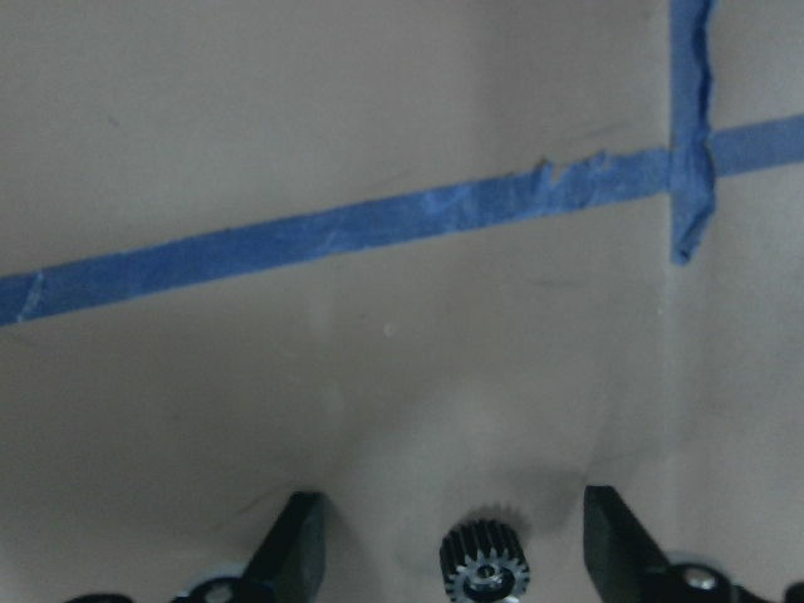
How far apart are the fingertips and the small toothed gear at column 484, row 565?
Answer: About 18 mm
